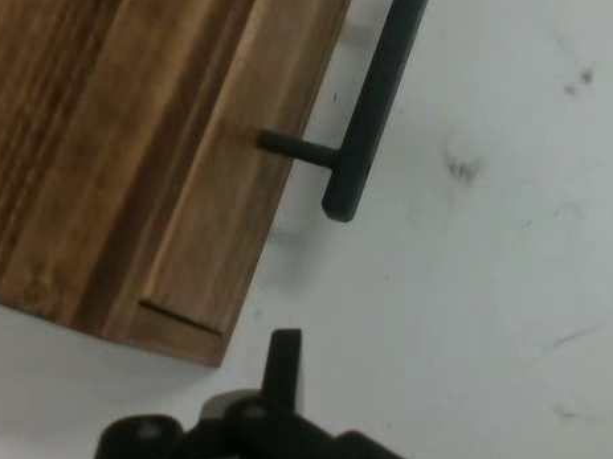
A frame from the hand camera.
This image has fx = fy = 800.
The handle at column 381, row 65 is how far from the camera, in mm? 380
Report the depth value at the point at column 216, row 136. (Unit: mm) 339
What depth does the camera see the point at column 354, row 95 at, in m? 0.464
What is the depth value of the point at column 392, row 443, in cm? 41.2
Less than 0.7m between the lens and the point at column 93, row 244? yes
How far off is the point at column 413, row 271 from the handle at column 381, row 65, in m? 0.116
